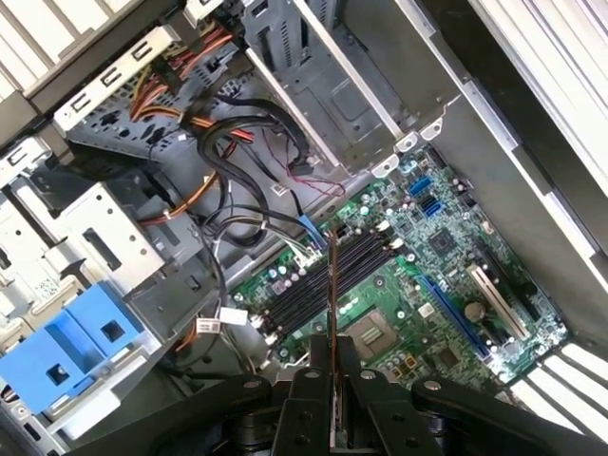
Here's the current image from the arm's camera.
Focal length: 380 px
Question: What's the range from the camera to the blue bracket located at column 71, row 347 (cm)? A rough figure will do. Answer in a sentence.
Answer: The camera sees the blue bracket located at column 71, row 347 at a depth of 22 cm.

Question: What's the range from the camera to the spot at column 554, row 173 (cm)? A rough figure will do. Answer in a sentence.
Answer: The camera sees the spot at column 554, row 173 at a depth of 20 cm.

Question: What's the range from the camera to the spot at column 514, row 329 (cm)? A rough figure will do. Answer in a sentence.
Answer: The camera sees the spot at column 514, row 329 at a depth of 36 cm.

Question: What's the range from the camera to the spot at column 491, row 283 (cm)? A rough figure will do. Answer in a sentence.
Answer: The camera sees the spot at column 491, row 283 at a depth of 35 cm.

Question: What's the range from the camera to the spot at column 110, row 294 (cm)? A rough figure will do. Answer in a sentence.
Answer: The camera sees the spot at column 110, row 294 at a depth of 22 cm.

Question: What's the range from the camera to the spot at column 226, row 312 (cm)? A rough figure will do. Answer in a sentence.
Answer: The camera sees the spot at column 226, row 312 at a depth of 34 cm.

